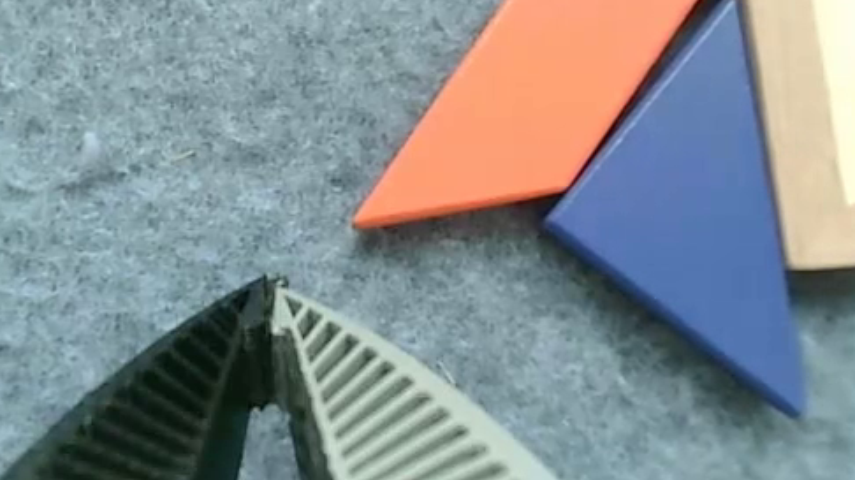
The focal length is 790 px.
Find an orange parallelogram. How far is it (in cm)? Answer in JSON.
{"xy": [546, 81], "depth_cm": 12.5}
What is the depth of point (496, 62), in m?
0.127
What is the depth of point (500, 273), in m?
0.133
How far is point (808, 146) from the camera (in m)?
0.122
